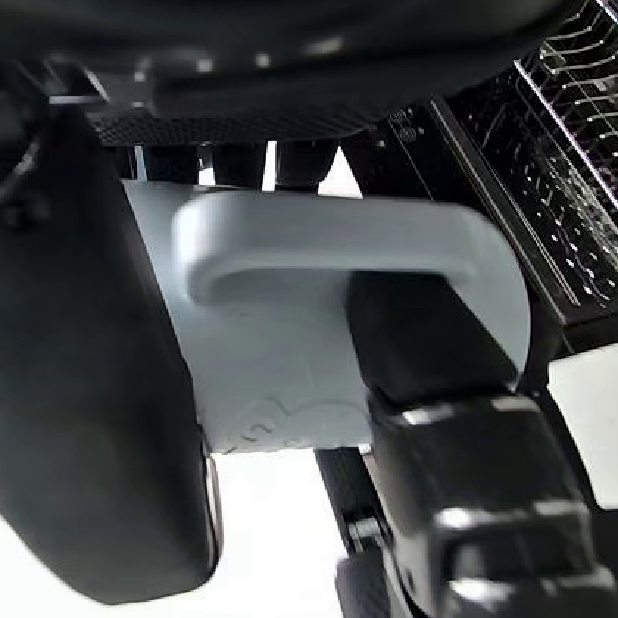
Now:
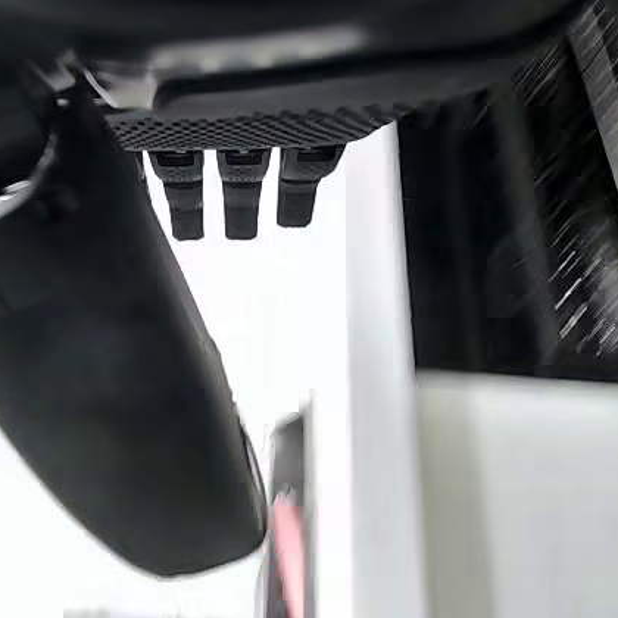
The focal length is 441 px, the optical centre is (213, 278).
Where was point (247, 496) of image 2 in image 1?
on the gripper
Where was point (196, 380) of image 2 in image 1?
on the gripper
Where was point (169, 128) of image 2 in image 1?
on the gripper
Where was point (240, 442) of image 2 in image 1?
on the gripper
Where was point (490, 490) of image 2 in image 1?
[589, 437]
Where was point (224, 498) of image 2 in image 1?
on the gripper
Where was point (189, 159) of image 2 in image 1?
on the gripper
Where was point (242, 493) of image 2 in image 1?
on the gripper
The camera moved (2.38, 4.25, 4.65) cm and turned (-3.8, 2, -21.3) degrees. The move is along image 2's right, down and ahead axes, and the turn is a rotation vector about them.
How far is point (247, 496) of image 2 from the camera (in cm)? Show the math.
In image 1: it moves with the camera, so can't triangulate
Depth by eye: about 8.4 cm
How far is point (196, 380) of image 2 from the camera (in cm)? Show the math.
In image 1: it moves with the camera, so can't triangulate
Depth by eye: about 6.9 cm
